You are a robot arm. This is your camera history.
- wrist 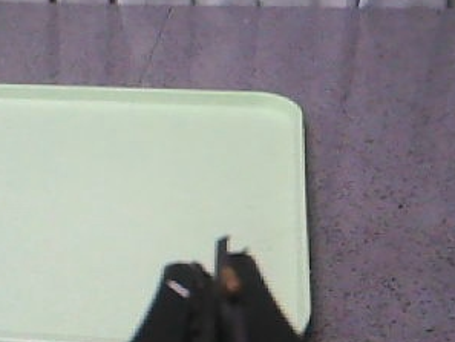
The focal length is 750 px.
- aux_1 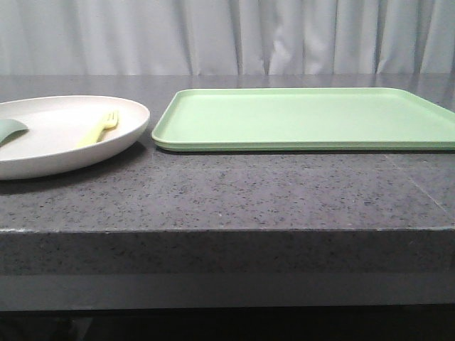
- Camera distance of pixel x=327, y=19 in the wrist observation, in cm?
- approximately 73.2 cm
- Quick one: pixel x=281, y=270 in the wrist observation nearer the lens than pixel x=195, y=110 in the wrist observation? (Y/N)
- Y
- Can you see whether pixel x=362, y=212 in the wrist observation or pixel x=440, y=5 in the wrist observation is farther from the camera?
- pixel x=440, y=5 in the wrist observation
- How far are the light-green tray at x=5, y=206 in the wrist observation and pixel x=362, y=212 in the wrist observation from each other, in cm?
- approximately 21.1 cm
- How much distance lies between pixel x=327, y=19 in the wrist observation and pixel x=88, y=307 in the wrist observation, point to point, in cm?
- approximately 44.7 cm
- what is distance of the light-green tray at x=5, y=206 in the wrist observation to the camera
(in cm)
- approximately 44.5 cm
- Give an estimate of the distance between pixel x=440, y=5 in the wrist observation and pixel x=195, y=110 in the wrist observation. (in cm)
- approximately 33.8 cm
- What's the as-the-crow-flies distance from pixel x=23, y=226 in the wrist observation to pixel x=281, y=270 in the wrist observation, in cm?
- approximately 14.8 cm
